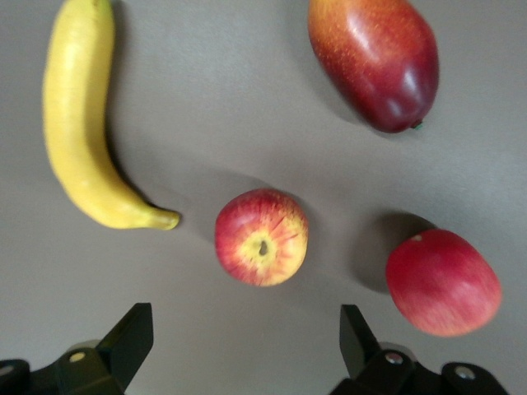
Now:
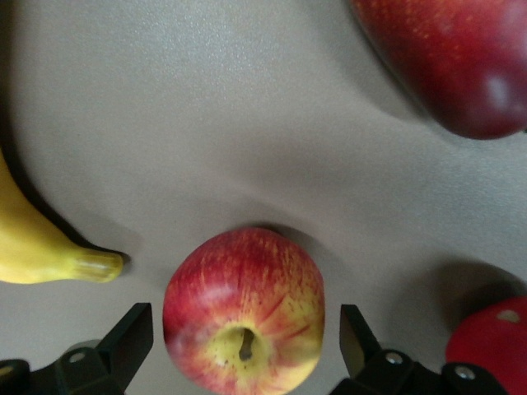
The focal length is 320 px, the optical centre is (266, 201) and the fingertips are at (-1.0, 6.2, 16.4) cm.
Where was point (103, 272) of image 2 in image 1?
[167, 222]
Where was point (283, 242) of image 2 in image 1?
[283, 195]
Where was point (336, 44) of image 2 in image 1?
[313, 80]
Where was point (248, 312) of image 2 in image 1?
[264, 225]
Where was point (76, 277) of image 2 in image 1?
[149, 226]
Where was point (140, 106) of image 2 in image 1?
[194, 117]
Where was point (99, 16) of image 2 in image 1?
[172, 64]
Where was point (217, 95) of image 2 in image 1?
[242, 110]
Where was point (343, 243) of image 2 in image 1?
[321, 202]
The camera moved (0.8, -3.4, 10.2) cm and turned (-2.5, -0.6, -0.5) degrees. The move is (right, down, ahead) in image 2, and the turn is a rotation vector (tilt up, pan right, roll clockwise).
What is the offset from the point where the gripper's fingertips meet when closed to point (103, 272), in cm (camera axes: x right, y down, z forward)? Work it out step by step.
In image 1: (167, 222)
Lens distortion: small
Corrected for the turn = (167, 222) rotated by (2.5, 0.6, 0.5) degrees = (171, 207)
Shift in x = 171 - 103 = 68 px
Pixels from centre = 171 - 266 = -95 px
Depth = (focal length * move right - pixels from centre * move ahead) / shift = (320 * 0.8 - (-95) * 10.2) / 68 = (256 - (-969)) / 68 = 1225 / 68 = 18.0 cm
Right of the camera: about -9.3 cm
Down from the camera: about 4.1 cm
From the fingertips = (right, down, depth) - fingertips = (-9.3, 4.1, 18.0) - (-1.0, 6.2, 16.4) = (-8.3, -2.1, 1.6) cm
Is that point where the fingertips would close? no
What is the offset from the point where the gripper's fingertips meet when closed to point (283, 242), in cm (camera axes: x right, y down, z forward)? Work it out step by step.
In image 1: (283, 195)
Lens distortion: small
Corrected for the turn = (283, 195) rotated by (2.5, 0.6, 0.5) degrees = (287, 181)
Shift in y = 181 - 242 = -61 px
Pixels from centre = 181 - 201 = -20 px
Depth = (focal length * move down - pixels from centre * move ahead) / shift = (320 * (-3.4) - (-20) * 10.2) / (-61) = (-1088 - (-204)) / (-61) = -884 / (-61) = 14.5 cm
Right of the camera = (x - centre x) * depth / focal length = (283 - 266) * 14.5 / 320 = 0.8 cm
Down from the camera = (y - centre y) * depth / focal length = (242 - 201) * 14.5 / 320 = 1.9 cm
From the fingertips = (right, down, depth) - fingertips = (0.8, 1.9, 14.5) - (-1.0, 6.2, 16.4) = (1.8, -4.3, -1.9) cm
Is that point where the fingertips would close? no
